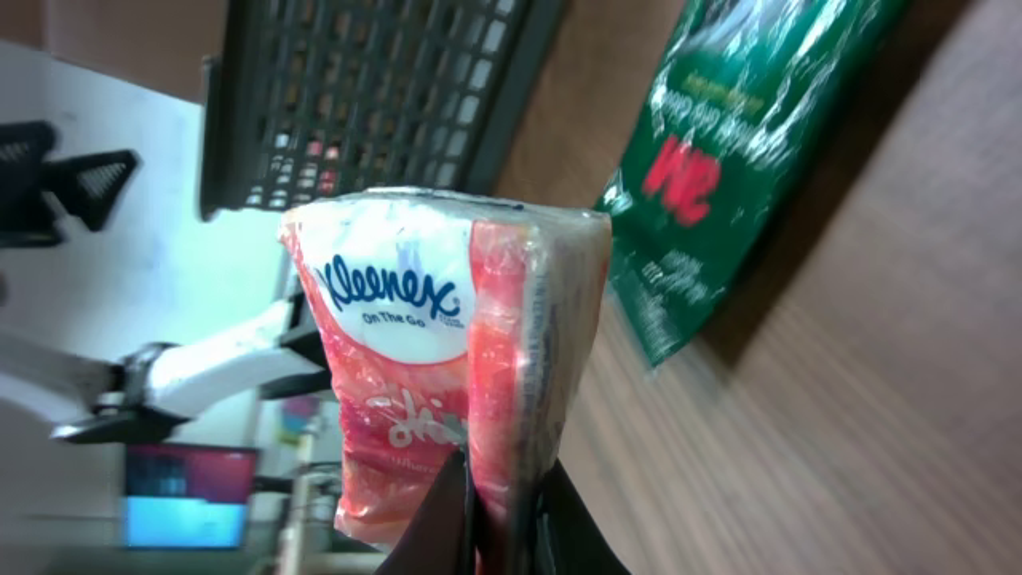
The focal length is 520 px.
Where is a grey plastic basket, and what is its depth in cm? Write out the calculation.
Pixel: (368, 96)
Endpoints: (206, 108), (521, 108)
Apparent span = 521 - 206 = 315 px
Physical span ≈ 30.0 cm
Depth = focal length * physical span / apparent span = 520 * 30.0 / 315 = 49.5 cm
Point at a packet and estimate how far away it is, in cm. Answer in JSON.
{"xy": [764, 56], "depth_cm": 21.5}
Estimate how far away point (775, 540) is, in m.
0.188
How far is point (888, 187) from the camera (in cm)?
17.7
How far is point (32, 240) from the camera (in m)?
0.405
